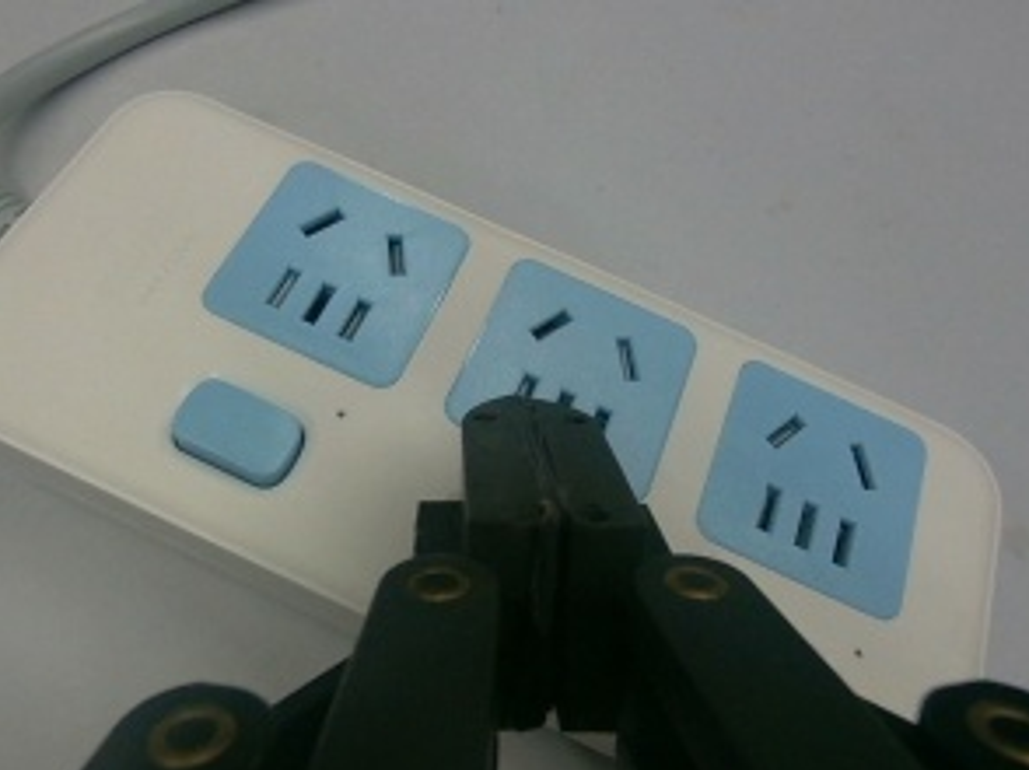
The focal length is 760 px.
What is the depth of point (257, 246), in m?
0.124
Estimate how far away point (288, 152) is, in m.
0.134
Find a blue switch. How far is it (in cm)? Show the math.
Pixel: (239, 428)
Edges: (183, 405), (296, 461)
Span in pixels = √((296 − 183)² + (461 − 405)²) = 126 px
True span ≈ 1.9 cm
Depth = focal length × true span ÷ span in pixels = 760 × 1.9 ÷ 126 = 11.5 cm
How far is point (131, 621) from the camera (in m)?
0.127
